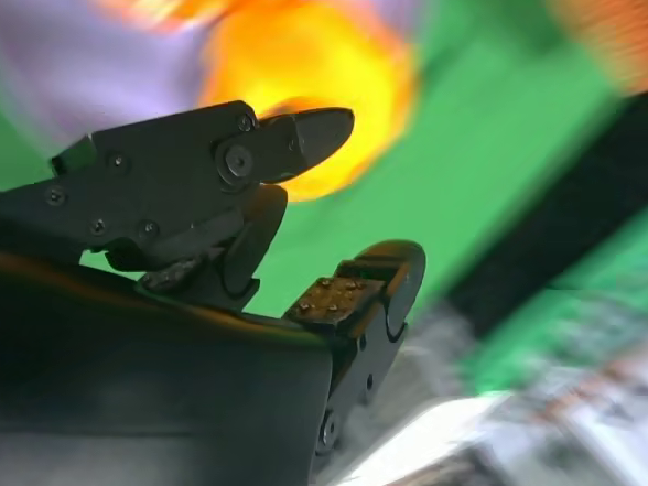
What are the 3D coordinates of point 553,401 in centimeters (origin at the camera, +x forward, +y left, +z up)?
(79.4, -43.8, -30.2)

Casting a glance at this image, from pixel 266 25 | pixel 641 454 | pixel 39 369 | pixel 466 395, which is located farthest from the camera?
pixel 641 454

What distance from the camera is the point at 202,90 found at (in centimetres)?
21.1

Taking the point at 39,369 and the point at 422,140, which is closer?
the point at 39,369

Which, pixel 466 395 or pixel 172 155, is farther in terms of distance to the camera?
pixel 466 395

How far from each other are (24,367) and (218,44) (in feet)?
0.573

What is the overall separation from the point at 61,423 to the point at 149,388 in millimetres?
13

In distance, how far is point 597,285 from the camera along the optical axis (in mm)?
653

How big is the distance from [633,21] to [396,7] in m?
0.140

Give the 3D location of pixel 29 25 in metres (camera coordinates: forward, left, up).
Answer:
(0.164, 0.112, 0.083)

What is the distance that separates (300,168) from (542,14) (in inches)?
10.16

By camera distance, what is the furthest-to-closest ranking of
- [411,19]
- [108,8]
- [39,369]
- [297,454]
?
[411,19] > [108,8] > [297,454] > [39,369]

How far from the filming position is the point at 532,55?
1.009 ft

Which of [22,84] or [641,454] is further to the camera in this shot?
[641,454]

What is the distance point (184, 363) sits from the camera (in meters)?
0.078

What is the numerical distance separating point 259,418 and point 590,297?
0.724m

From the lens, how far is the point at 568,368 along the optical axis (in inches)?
28.39

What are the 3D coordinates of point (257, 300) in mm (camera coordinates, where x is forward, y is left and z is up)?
(368, 56, -49)

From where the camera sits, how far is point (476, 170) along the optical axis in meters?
0.379

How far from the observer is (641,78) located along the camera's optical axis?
27.4 cm

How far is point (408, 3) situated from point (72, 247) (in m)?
0.217

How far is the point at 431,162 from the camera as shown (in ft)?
1.131

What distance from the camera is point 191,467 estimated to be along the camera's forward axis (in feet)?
0.263
